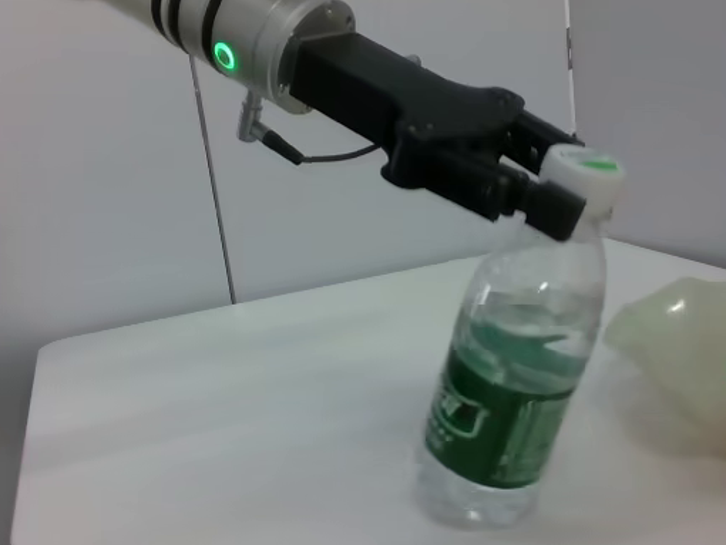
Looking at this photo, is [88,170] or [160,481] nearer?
[160,481]

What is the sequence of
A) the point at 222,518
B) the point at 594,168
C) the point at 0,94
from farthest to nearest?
the point at 0,94 → the point at 222,518 → the point at 594,168

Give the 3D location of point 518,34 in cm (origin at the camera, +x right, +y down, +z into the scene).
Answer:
(16.5, -25.2, 92.1)

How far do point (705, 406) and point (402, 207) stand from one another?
50.9 centimetres

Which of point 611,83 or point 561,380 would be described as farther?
point 611,83

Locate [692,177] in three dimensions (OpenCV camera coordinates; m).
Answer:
(0.309, -0.089, 0.814)

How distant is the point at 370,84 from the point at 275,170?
509mm

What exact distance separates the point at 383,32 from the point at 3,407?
20.38 inches

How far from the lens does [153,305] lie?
2.784ft

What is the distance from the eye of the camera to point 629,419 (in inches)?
19.97

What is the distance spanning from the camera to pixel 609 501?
1.373 feet

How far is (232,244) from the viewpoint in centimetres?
86.4

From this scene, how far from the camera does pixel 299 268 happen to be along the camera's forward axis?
89.2 cm

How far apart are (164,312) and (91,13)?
28.4 centimetres

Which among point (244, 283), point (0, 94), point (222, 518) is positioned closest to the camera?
point (222, 518)

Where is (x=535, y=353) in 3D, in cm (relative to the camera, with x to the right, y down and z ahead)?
(7.4, 3.5, 36.6)

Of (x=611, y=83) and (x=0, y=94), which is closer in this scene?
(x=0, y=94)

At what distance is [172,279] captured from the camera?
2.790ft

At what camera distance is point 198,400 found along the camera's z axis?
0.616m

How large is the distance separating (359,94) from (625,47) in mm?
578

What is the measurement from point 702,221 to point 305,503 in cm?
53.0

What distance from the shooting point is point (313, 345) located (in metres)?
0.710

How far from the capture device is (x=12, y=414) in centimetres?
82.2
